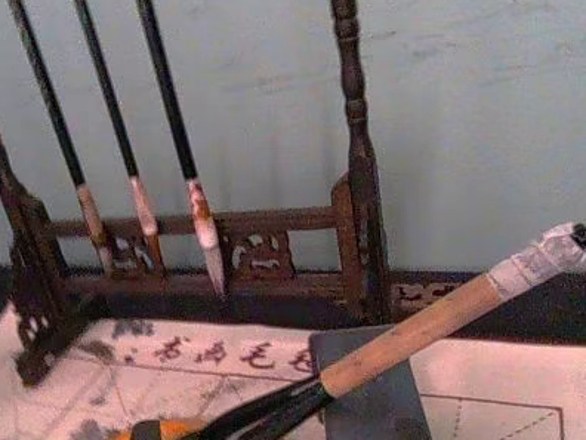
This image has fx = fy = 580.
- Camera distance of the brush at (373, 366), in meters?
- Roughly 0.240 meters from the viewpoint.
- Camera distance of pixel (347, 27), in meters?
- Roughly 0.293 meters from the viewpoint.
- Camera distance of pixel (80, 302), in meters?
- Roughly 0.463 meters from the viewpoint.
- Camera distance of pixel (348, 11), in meters?
- Roughly 0.290 meters from the viewpoint.
- Camera distance of pixel (567, 163), in meters?
- Roughly 0.404 meters from the viewpoint.
- Camera distance of pixel (552, 288), in meters?
- Roughly 0.416 meters from the viewpoint.
